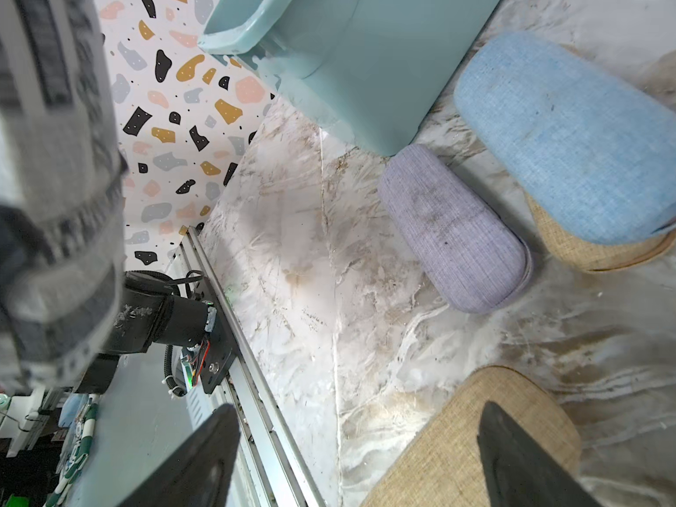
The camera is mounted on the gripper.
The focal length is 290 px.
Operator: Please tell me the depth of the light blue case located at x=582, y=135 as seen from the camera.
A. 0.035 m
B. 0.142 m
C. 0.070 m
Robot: B
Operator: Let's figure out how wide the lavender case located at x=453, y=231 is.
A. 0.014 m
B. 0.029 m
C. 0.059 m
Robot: C
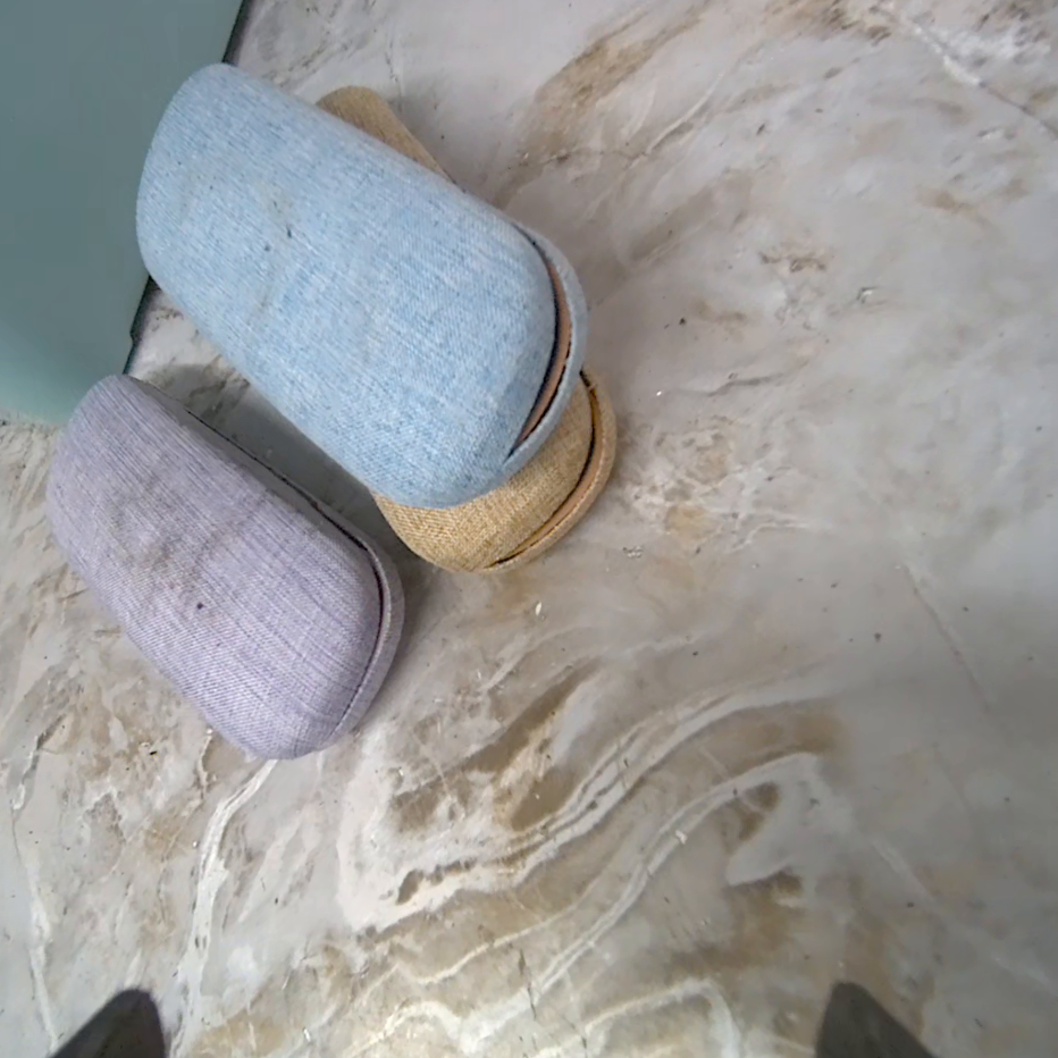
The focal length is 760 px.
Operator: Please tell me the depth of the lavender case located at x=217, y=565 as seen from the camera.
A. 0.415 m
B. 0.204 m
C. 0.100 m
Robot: B
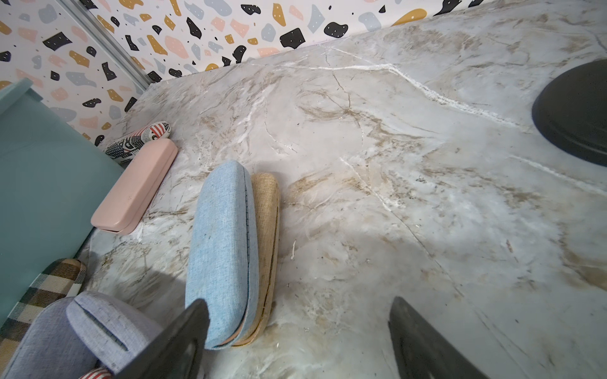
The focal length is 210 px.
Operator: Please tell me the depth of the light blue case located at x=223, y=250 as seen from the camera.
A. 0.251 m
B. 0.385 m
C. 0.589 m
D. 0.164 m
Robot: D
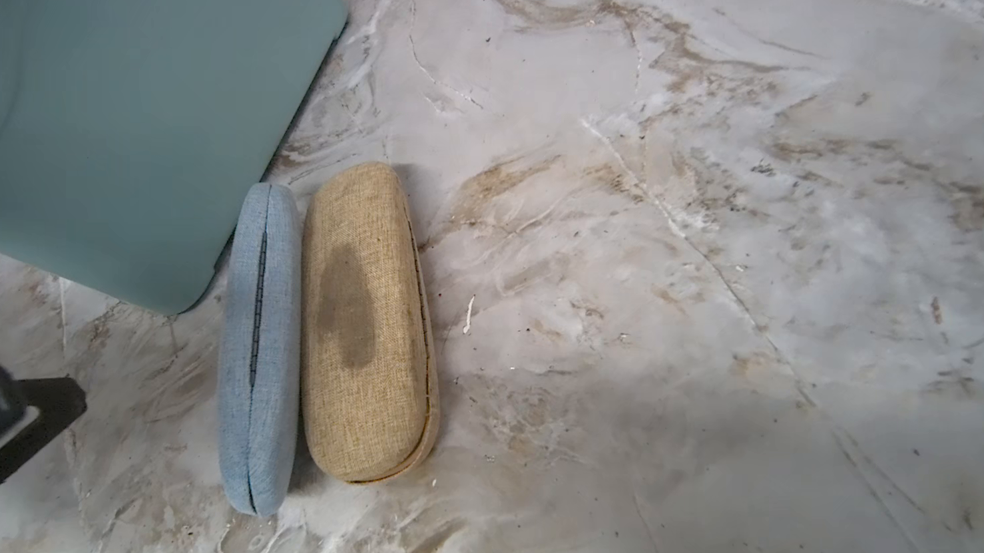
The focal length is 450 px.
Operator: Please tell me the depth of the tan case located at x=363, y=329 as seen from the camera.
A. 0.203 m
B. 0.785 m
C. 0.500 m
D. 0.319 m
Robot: A
